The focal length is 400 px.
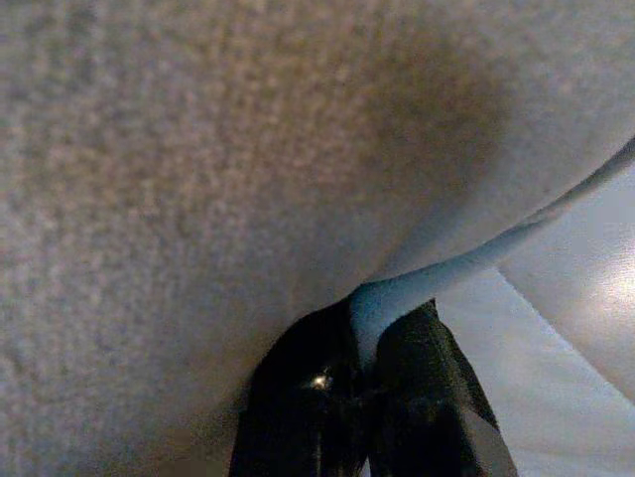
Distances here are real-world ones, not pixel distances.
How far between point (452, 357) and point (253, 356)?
0.103 ft

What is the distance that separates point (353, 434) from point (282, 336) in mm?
19

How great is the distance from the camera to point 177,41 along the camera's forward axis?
47 mm

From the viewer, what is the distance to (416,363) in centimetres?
6.2

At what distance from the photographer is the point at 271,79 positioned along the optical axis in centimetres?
5.0

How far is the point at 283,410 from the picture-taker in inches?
2.28

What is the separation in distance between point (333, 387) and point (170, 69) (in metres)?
0.048

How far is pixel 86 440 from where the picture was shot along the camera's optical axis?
5.6 cm

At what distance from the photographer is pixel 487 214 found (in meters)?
0.060

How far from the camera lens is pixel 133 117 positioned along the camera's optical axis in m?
0.049

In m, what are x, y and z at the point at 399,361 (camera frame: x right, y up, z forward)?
(0.013, -0.019, 0.063)

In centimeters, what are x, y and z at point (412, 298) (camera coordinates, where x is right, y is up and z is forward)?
(1.6, -1.0, 6.7)

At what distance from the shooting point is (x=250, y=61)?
0.049 m

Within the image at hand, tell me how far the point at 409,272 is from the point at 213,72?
0.042 m

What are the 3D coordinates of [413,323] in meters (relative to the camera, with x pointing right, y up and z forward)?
(0.016, -0.014, 0.066)

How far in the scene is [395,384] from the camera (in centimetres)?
6.1

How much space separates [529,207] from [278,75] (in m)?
0.042
